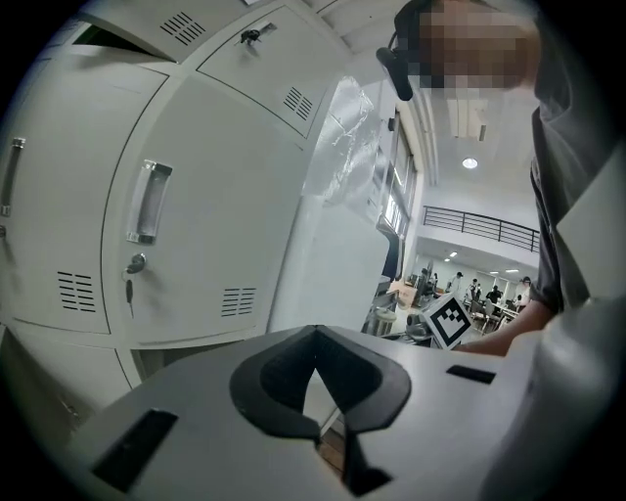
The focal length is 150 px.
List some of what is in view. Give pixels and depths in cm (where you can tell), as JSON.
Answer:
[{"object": "grey lockers", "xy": [196, 225], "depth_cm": 18.8}, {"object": "round ceiling lamp", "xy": [469, 163]}]

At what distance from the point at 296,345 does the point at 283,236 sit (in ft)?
0.824

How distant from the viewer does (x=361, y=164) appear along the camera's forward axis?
585 mm

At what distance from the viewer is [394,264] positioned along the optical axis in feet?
6.391

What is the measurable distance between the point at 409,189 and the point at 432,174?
1660 millimetres

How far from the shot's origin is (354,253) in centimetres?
44.8

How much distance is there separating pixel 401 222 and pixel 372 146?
13.145ft

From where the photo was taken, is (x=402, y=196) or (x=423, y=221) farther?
(x=423, y=221)

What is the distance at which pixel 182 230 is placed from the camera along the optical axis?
0.174m

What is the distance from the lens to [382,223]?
1.868m

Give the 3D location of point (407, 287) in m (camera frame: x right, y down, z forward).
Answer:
(2.483, 0.916, 3.393)

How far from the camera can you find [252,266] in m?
0.278

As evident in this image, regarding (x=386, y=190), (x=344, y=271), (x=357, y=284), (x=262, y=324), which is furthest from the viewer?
(x=386, y=190)

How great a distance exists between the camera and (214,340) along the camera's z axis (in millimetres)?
244

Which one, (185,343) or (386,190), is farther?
(386,190)

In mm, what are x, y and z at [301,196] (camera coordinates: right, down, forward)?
(-24, -132, 334)

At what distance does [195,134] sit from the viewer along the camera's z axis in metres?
0.150

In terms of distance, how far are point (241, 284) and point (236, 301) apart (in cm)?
3.8
